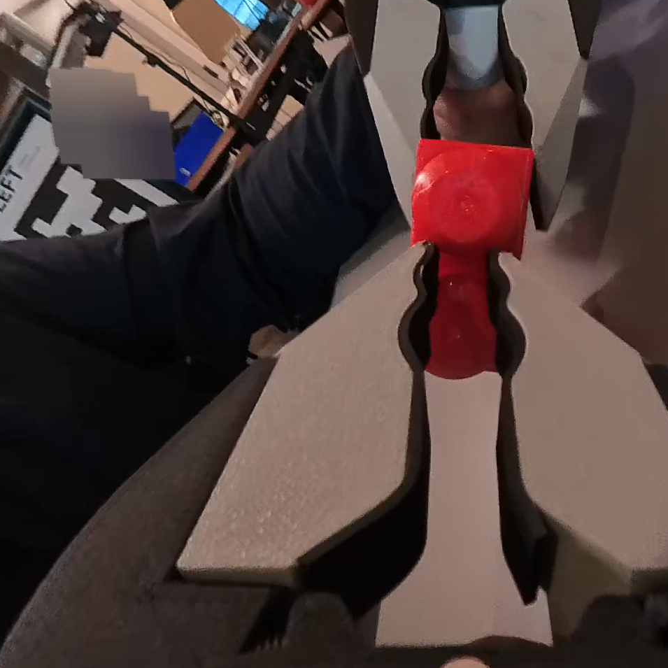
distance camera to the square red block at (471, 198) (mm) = 127
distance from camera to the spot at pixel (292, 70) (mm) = 2713
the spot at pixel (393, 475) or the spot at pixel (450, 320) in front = spot at pixel (393, 475)
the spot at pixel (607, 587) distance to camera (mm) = 61
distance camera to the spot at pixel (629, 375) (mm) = 83
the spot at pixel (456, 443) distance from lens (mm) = 224
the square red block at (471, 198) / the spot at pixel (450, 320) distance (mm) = 31
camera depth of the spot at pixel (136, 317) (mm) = 496
